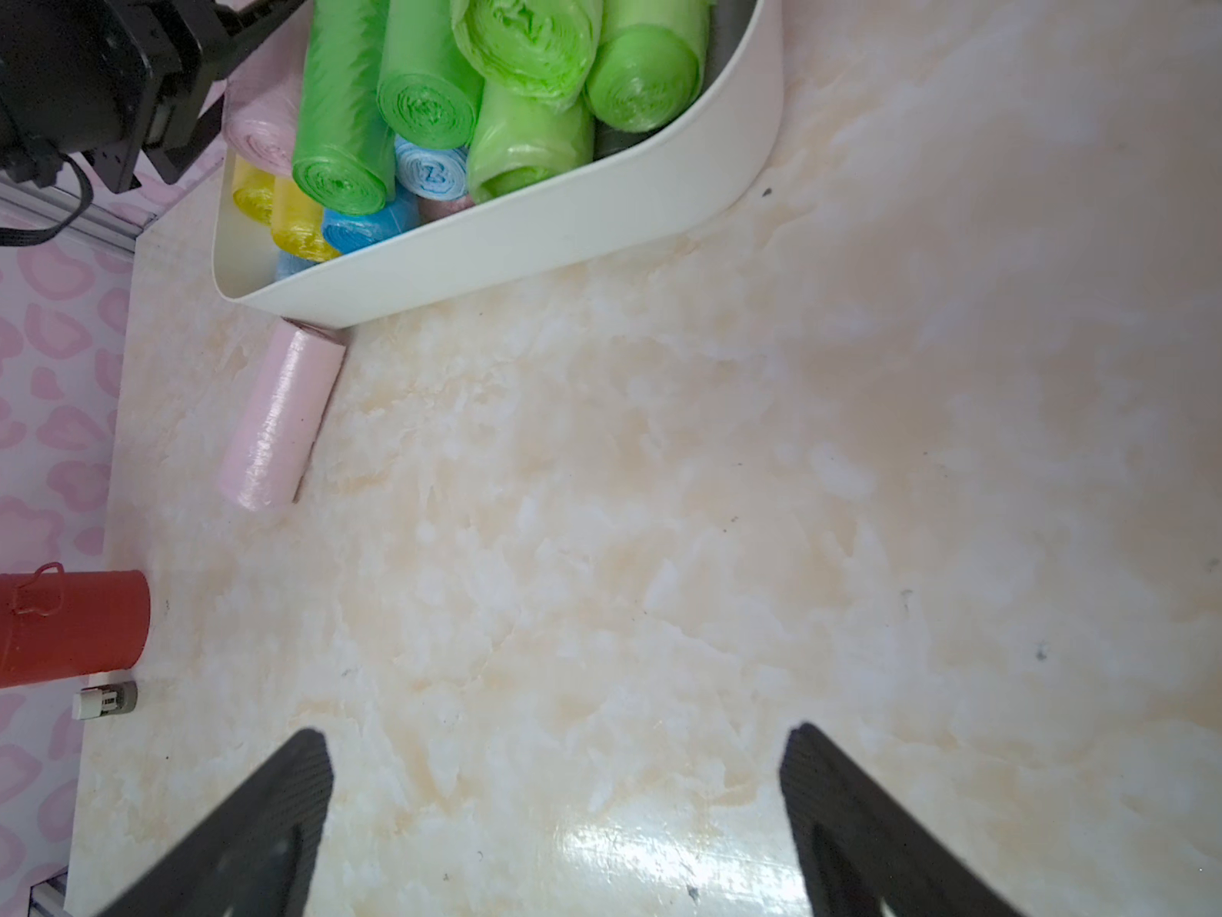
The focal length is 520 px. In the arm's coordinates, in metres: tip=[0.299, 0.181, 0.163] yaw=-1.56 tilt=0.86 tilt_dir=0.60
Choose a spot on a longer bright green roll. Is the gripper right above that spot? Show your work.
Longer bright green roll: at (530, 43)
Going straight down, the gripper lands at: (744, 663)
Error right in the image ≈ -0.035 m
Error up in the image ≈ 0.212 m
Image right, in the arm's axes = (cos(yaw), sin(yaw)) = (cos(-1.56), sin(-1.56)) = (0.011, -1.000)
Image up, in the arm's axes = (-sin(yaw), cos(yaw)) = (1.000, 0.011)
Move = error right × image right + error up × image up = -0.035 × (0.011, -1.000) + 0.212 × (1.000, 0.011) = (0.212, 0.037) m
Target = tip + move = (0.299, 0.181) + (0.212, 0.037) = (0.511, 0.218) m
Distance to move = √(0.212² + 0.037²) = 0.215 m
Lined up (within 0.02 m)? 0.215 ≥ 0.02, so no
